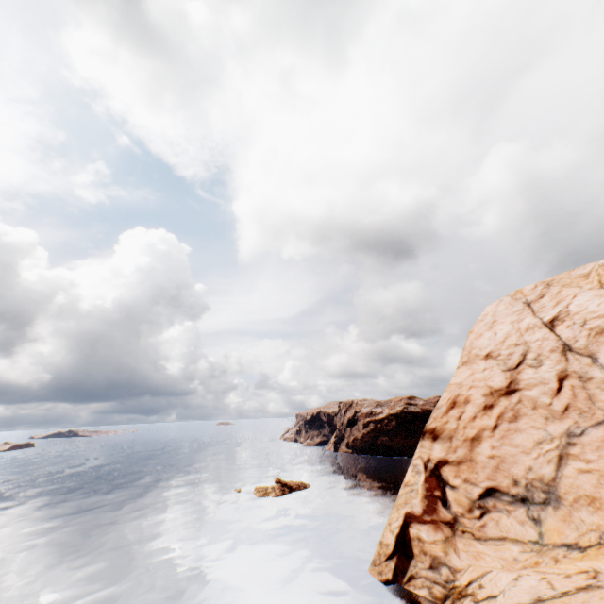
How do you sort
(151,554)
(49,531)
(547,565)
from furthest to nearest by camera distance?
(49,531), (151,554), (547,565)

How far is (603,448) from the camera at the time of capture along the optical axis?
23641 millimetres

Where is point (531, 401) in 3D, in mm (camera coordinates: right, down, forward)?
(23125, 10019, 30391)

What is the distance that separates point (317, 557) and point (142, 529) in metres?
24.0

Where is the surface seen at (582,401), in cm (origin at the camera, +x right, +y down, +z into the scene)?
(2497, 886, 2686)

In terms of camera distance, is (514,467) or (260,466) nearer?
(514,467)

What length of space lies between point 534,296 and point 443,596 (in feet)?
106

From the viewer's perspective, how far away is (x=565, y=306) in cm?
3253

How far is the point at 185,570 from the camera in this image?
92.9ft

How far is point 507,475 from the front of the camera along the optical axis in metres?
29.0

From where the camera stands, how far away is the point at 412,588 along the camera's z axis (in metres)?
24.0

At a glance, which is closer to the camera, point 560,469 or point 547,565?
point 547,565

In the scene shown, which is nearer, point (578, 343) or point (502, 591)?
point (502, 591)

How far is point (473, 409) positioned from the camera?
34500 millimetres

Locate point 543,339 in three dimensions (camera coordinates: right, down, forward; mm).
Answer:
(25974, 4016, 32531)

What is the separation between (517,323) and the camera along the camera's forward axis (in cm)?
3600

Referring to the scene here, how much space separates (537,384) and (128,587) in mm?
42402

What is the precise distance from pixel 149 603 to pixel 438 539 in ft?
78.8

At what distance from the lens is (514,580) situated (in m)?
18.6

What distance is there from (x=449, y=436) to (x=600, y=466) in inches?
525

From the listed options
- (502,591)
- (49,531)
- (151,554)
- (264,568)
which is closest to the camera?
(502,591)

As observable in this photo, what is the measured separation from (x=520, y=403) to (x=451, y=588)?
18.0m

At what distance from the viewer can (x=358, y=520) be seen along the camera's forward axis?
127ft
